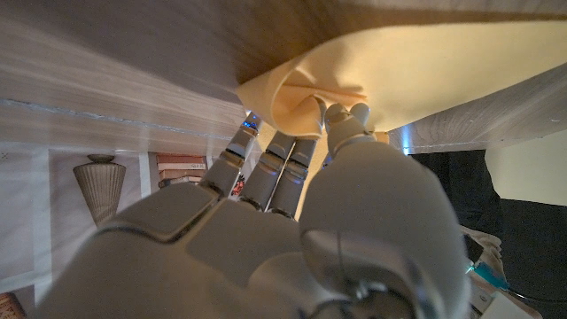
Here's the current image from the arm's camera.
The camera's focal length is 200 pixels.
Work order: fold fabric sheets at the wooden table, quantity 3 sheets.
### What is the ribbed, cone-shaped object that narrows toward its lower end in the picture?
a vase, seen upside down

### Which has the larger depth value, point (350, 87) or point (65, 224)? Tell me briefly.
The farther one is point (65, 224).

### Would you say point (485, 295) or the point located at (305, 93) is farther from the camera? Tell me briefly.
That's point (485, 295).

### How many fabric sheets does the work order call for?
3 sheets

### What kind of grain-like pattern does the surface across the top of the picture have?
wood

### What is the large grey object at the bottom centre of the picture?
a robotic hand

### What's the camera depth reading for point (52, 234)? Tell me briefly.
Approximately 12.8 inches.

